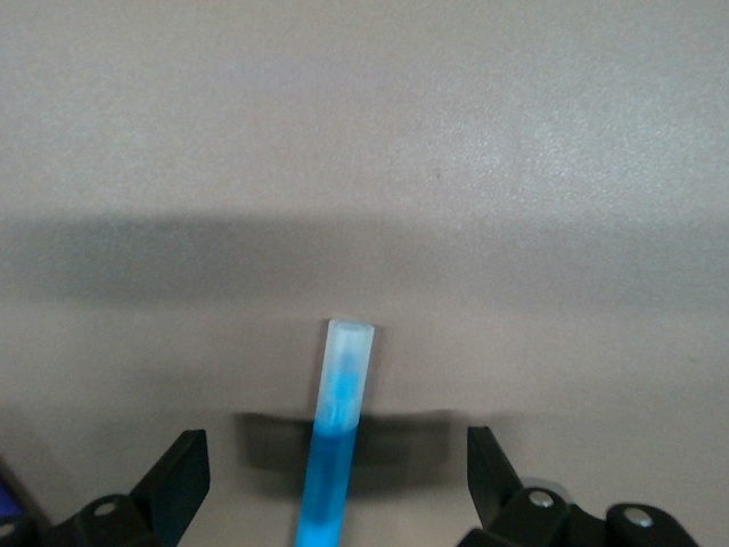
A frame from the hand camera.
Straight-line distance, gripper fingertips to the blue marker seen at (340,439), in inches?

0.6 inches

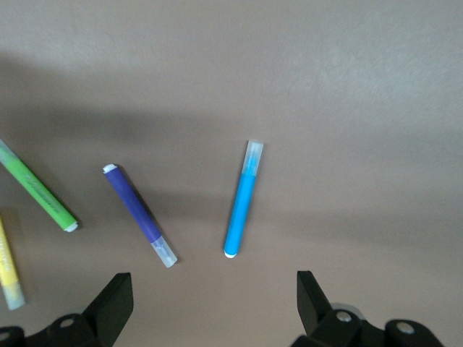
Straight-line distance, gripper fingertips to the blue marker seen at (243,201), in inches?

5.4 inches

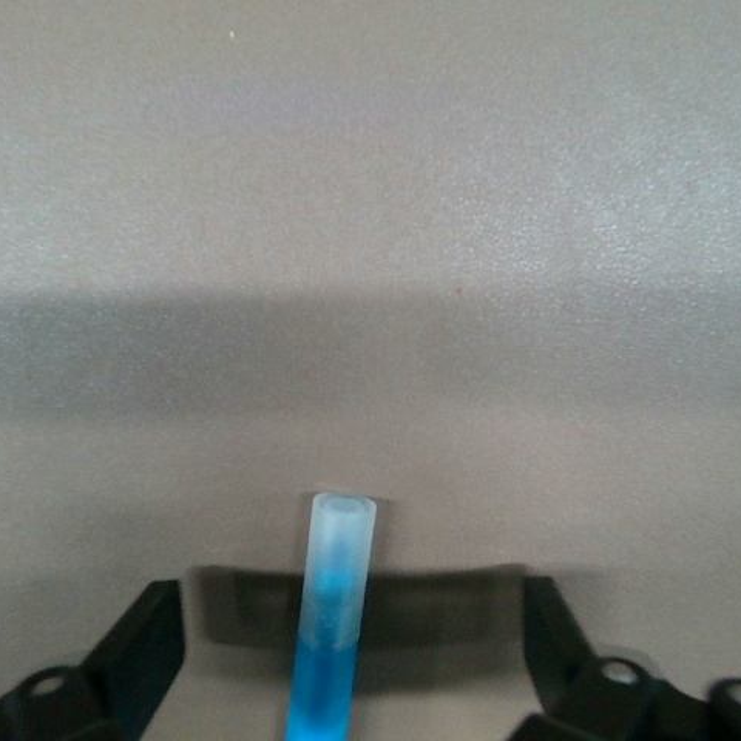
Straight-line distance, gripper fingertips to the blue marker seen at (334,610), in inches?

0.9 inches

